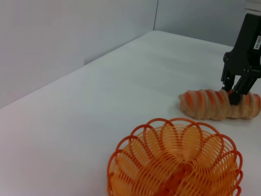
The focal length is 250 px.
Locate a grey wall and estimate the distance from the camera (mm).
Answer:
(61, 36), 456 mm

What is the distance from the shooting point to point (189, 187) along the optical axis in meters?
0.278

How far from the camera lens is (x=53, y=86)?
1.537 ft

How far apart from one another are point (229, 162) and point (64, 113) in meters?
0.249

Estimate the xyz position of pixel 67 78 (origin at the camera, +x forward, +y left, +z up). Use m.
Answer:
(0.497, 0.119, 0.041)

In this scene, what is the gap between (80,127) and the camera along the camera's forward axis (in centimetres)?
37.2

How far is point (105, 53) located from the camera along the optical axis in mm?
606

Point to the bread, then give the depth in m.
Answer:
[203,104], 0.391 m

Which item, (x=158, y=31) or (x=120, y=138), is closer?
(x=120, y=138)

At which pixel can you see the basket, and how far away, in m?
(175, 163), 0.304 m

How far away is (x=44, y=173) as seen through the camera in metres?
0.297

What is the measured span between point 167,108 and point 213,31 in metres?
0.422

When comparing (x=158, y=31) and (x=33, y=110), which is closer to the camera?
(x=33, y=110)

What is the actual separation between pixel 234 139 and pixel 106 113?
0.661ft

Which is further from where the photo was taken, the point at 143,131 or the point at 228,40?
the point at 228,40

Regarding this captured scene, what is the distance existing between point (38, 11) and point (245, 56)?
0.319 meters

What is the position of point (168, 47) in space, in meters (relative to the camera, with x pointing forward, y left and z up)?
(0.692, -0.115, 0.145)

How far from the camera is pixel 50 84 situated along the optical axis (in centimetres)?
47.3

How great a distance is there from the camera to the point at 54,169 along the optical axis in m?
0.303

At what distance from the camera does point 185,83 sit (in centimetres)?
51.7
